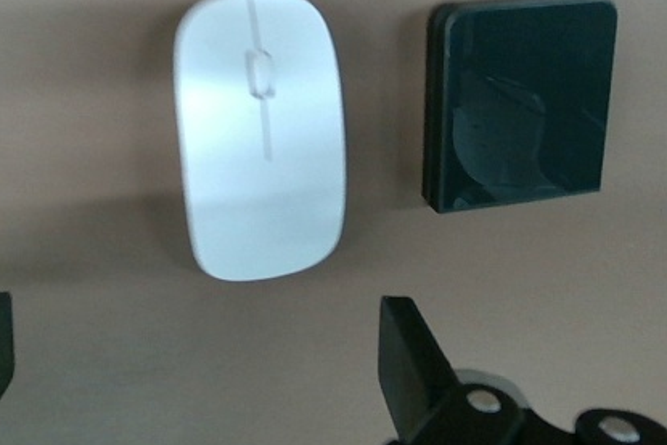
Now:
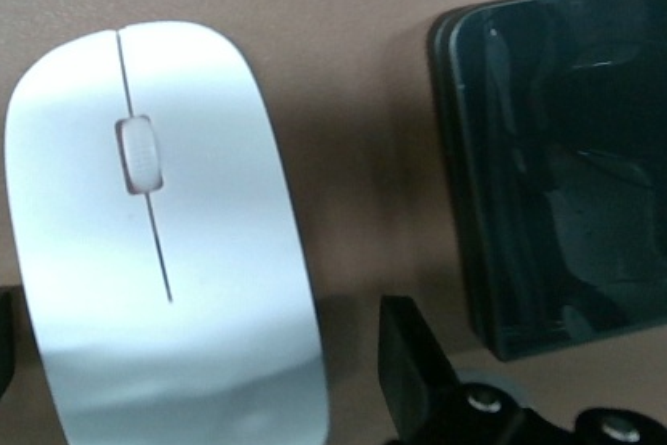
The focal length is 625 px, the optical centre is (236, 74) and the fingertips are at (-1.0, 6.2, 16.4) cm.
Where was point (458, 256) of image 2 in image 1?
[423, 151]
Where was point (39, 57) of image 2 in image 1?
out of view
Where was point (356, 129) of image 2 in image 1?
[375, 67]
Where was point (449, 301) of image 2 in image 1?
[412, 177]
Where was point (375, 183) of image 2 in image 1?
[381, 102]
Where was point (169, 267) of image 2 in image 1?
[272, 142]
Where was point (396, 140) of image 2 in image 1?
[398, 77]
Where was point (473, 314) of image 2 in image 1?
[425, 185]
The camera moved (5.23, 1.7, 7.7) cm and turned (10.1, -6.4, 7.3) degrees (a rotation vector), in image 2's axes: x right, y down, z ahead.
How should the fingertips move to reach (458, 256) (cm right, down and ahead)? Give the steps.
Same point in image 1: (423, 151)
Lens distortion: small
Without the rotation = (423, 151) rotated by (-10.1, 6.4, -7.3) degrees = (527, 241)
Parallax in x = 527 − 458 = 69 px
Pixels from centre = 527 − 236 = 291 px
Depth = (focal length × move right − pixels from centre × move ahead) / parallax = (625 × 5.23 − 291 × 7.7) / 69 = (3268.75 − 2240.7) / 69 = 1028.05 / 69 = 14.9 cm
Right of the camera = (x − centre x) × depth / focal length = (458 − 236) × 14.9 / 625 = 5.3 cm
Down from the camera = (y − centre y) × depth / focal length = (256 − 74) × 14.9 / 625 = 4.3 cm
From the fingertips = (right, down, depth) − fingertips = (5.3, 4.3, 14.9) − (-1.0, 6.2, 16.4) = (6.3, -1.9, -1.5) cm
Between the fingers? no
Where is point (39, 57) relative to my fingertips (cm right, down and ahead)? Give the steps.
Same point in image 1: out of view, so can't triangulate
Depth by eye ≈ 14.7 cm
Right of the camera = (x − centre x) × depth / focal length = (39 − 236) × 14.7 / 625 = -4.6 cm
Down from the camera = (y − centre y) × depth / focal length = (57 − 74) × 14.7 / 625 = -0.4 cm
From the fingertips = (right, down, depth) − fingertips = (-4.6, -0.4, 14.7) − (-1.0, 6.2, 16.4) = (-3.6, -6.6, -1.7) cm
Between the fingers? no
